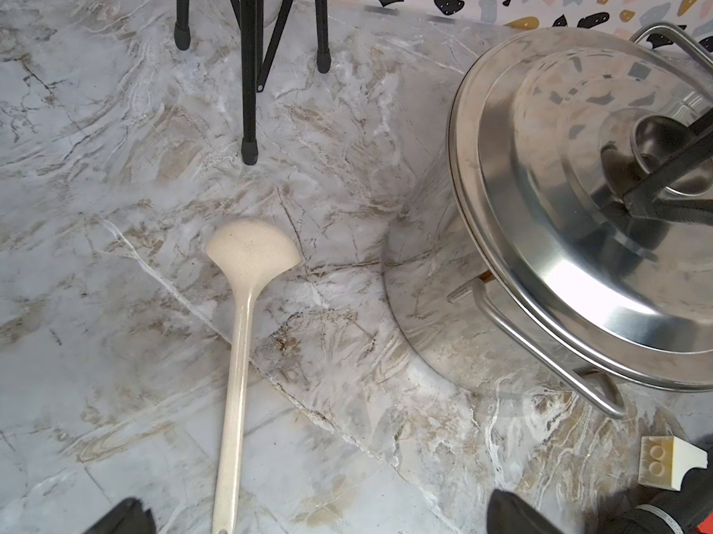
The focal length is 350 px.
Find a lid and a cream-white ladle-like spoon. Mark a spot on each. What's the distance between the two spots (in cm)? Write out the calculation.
Lid: pixel (673, 303), depth ≈ 19.9 cm
Cream-white ladle-like spoon: pixel (249, 248), depth ≈ 29.3 cm
Gap across the image ≈ 26.8 cm
Depth gap = 29.3 - 19.9 = 9.4 cm
Total distance = sqrt(gap across the image^2 + depth gap^2) = sqrt(26.8^2 + 9.4^2) = 28.4 cm
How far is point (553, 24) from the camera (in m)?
0.565
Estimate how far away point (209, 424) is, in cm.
30.5
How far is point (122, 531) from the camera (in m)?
0.081
